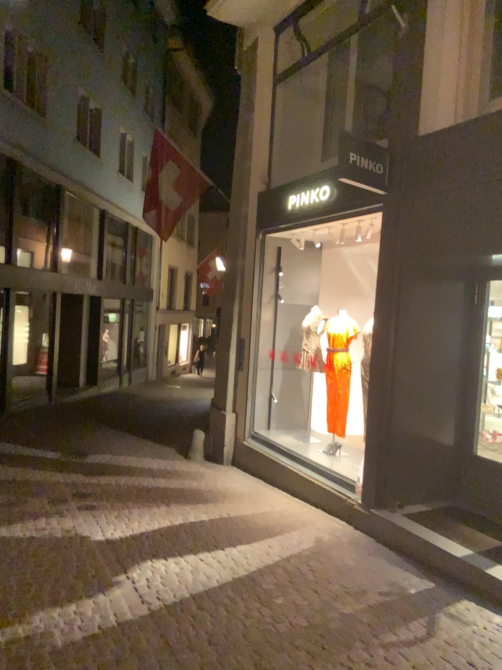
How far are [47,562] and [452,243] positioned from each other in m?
4.00

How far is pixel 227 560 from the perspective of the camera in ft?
14.3

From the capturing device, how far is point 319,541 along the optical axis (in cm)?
477

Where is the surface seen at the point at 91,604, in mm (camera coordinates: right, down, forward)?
(-1025, 1789, 3613)

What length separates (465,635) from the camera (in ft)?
10.8

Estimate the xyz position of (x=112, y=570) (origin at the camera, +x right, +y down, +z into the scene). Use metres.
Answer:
(-1.02, 1.80, 4.13)

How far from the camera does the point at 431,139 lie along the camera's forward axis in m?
4.67

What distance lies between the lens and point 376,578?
4.09m

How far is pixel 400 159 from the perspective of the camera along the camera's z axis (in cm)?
498

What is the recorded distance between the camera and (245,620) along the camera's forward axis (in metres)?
3.45

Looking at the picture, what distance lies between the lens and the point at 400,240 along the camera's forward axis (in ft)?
16.3

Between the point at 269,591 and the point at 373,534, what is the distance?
4.77 feet

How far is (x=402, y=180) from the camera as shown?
4.94 meters

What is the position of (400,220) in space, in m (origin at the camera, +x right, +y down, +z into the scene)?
(1.33, -0.96, 4.96)
